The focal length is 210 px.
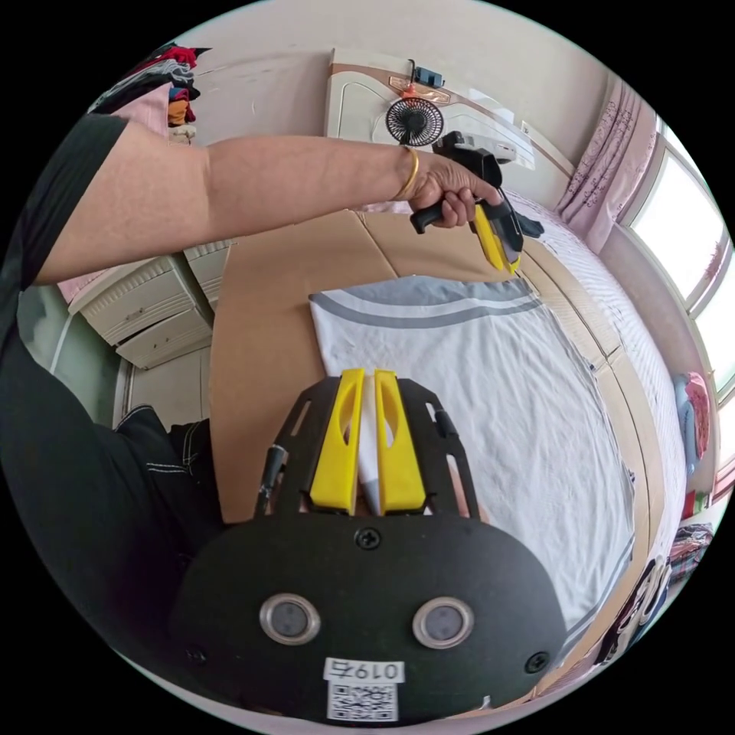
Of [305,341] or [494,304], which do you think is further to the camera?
[494,304]

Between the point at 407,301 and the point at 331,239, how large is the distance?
0.817ft

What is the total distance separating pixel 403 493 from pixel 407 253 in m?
0.469

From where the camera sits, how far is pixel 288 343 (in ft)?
0.922

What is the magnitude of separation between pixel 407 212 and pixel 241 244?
496 millimetres

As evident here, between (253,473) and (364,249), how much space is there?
1.429 feet

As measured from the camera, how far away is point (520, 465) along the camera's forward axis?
0.745 feet

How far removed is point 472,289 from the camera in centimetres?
37.3

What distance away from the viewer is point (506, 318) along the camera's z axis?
0.347 metres

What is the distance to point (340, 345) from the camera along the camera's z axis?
278 millimetres

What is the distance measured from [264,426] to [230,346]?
0.134m

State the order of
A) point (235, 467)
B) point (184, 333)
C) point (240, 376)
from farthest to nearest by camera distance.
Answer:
point (184, 333) > point (240, 376) > point (235, 467)

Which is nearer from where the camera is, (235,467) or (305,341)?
(235,467)

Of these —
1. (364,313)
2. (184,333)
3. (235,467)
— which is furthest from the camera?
(184,333)

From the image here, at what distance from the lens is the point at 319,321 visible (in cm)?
28.9

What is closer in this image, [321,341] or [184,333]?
[321,341]

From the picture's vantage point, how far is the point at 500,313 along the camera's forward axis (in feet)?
1.143

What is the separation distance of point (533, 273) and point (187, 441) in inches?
37.87

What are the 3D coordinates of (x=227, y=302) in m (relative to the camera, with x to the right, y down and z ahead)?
(-0.240, -0.121, 0.308)

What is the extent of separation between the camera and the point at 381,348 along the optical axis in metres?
0.282

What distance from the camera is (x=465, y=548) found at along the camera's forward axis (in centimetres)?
4.0

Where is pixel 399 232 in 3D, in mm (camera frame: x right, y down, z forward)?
(76, -347, 462)

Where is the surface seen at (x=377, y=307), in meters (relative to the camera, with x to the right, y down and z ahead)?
(0.014, -0.097, 0.308)
